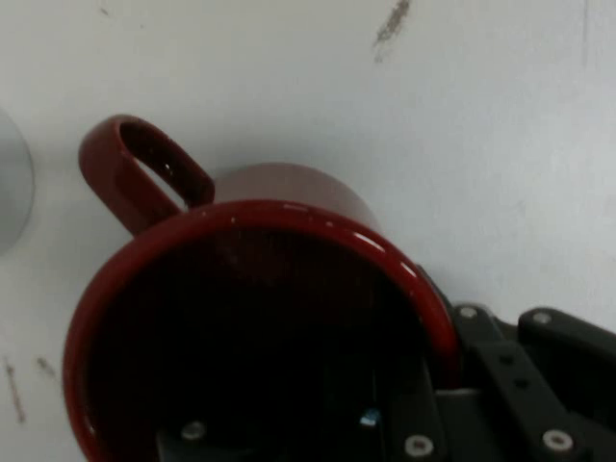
measured depth of the spot at (599, 223) ... 22.6 centimetres
3D distance between the spot at (576, 64) and the spot at (595, 116) ... 2.1 centimetres
depth reading for the spot at (476, 53) ... 22.1 centimetres
